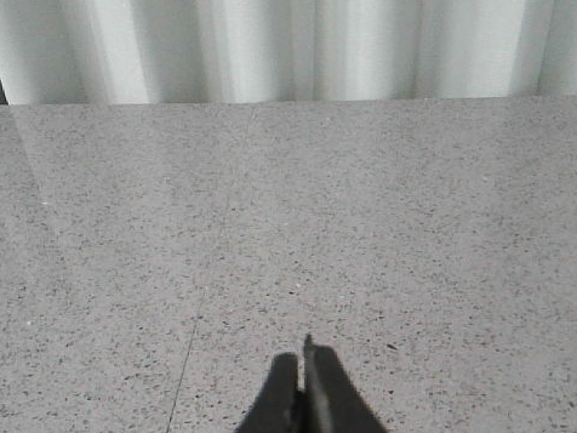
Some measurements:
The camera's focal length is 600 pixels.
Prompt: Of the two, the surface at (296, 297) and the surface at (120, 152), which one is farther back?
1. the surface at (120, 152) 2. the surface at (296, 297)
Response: 1

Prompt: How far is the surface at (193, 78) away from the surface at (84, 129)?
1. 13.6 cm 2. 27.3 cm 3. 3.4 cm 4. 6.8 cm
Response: 1

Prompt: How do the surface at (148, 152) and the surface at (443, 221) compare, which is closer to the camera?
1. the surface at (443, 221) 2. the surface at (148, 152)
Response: 1

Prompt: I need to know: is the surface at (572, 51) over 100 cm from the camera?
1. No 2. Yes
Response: 1

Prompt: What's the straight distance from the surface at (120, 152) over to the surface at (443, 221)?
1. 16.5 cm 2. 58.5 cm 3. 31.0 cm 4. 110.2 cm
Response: 3

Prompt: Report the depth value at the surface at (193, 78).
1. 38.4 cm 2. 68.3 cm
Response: 2

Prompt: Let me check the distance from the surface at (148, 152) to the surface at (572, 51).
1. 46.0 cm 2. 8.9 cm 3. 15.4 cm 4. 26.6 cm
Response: 1

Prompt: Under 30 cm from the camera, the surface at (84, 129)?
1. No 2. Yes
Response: 1

